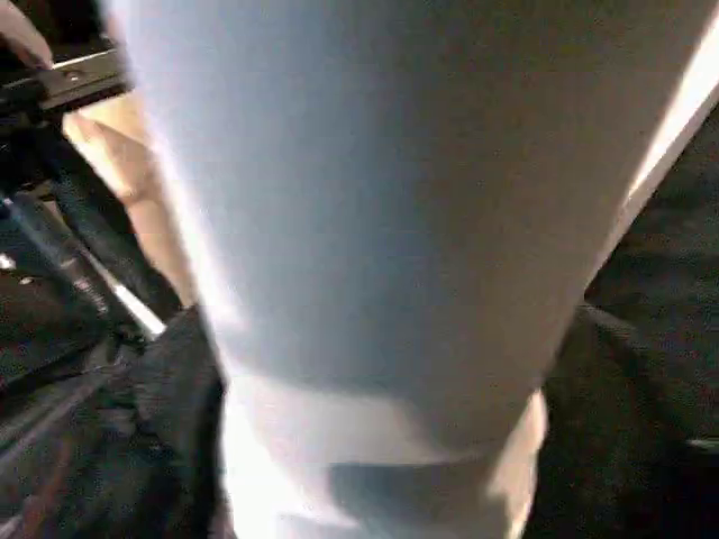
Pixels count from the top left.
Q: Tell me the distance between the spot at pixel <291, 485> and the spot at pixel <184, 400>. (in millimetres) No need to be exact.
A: around 22 mm
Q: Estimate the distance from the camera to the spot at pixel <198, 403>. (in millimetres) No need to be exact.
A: around 69 mm
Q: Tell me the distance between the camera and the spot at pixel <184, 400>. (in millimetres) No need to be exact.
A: around 68 mm
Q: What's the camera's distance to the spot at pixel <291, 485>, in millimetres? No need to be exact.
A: around 70 mm
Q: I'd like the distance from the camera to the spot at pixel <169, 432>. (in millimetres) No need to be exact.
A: around 64 mm
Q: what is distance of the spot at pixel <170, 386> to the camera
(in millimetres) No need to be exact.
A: around 69 mm
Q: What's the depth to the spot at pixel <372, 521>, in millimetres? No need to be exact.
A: around 70 mm
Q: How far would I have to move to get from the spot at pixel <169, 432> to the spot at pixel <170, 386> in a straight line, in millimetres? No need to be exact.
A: around 8 mm
